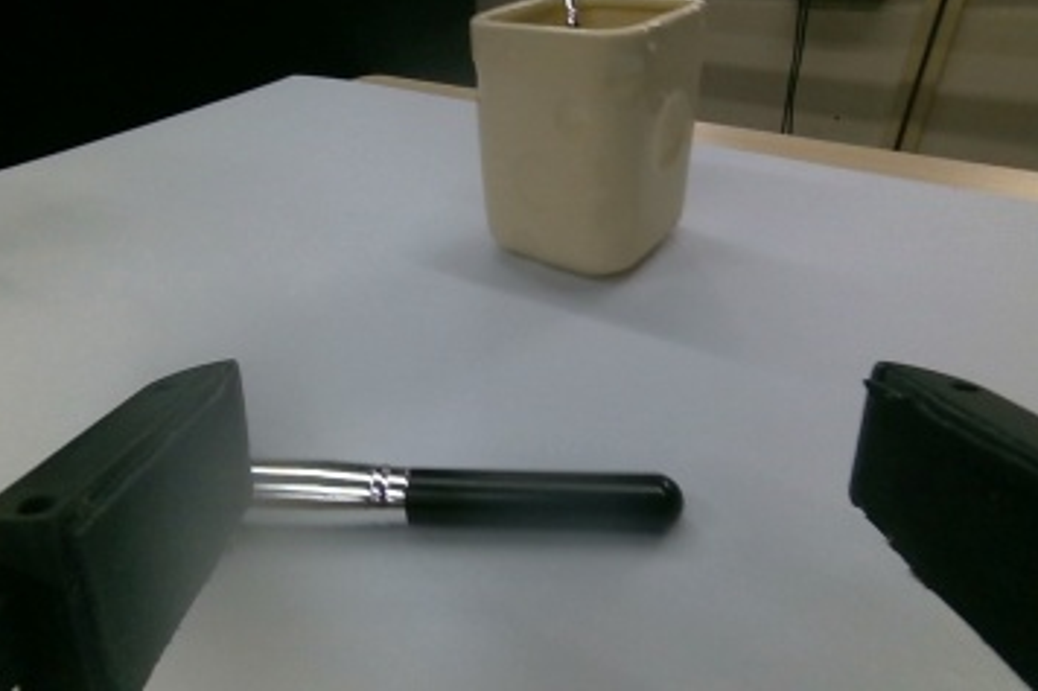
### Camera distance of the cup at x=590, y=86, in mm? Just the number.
240

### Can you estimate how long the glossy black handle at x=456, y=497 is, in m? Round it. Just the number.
0.08

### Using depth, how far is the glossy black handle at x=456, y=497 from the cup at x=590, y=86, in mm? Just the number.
160

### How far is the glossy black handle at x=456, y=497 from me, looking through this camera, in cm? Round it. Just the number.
18

